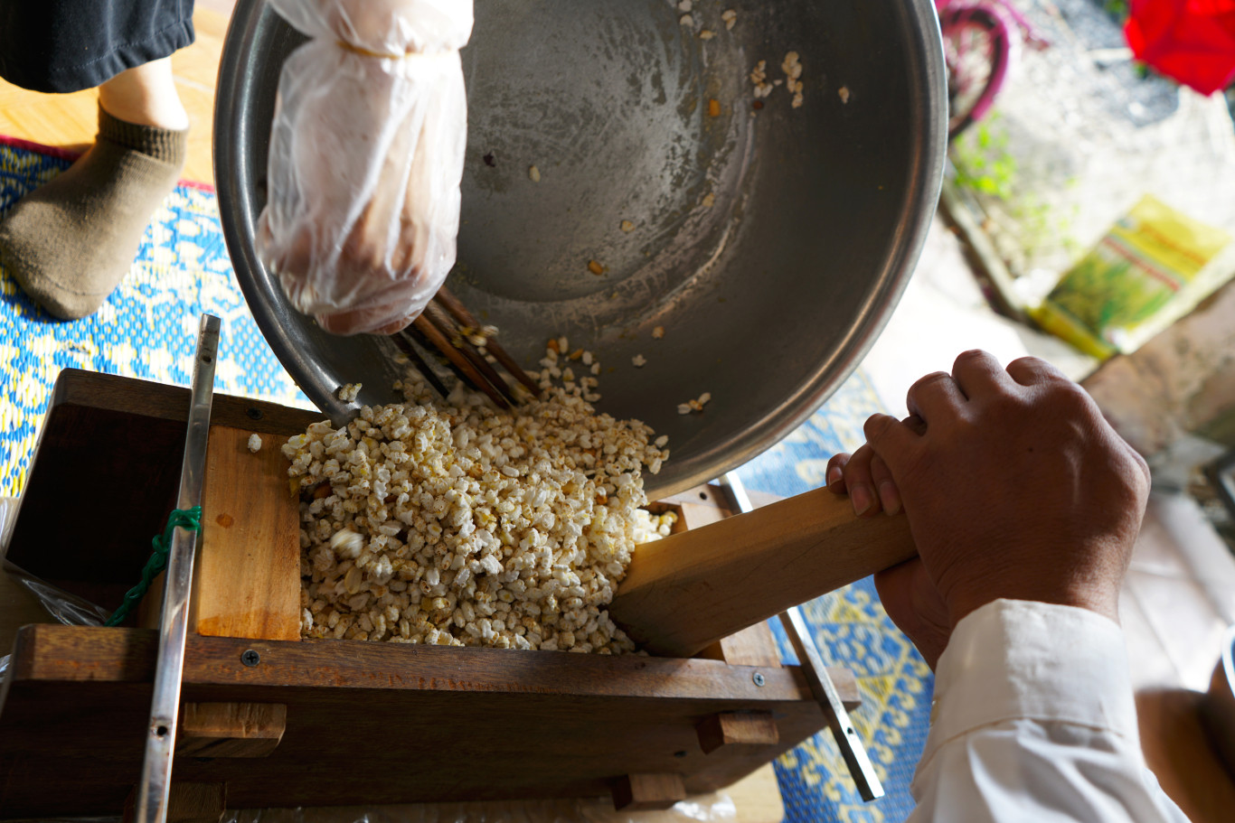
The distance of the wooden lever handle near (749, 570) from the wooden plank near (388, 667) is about 17.2 centimeters.
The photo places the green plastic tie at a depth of 44.5 centimeters.
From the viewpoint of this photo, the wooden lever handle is 48.4 centimeters away.
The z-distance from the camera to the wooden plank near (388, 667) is 43.5 centimeters.
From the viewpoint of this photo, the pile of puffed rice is 49.2 centimeters away.
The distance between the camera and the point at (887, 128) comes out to 52.3 centimeters.
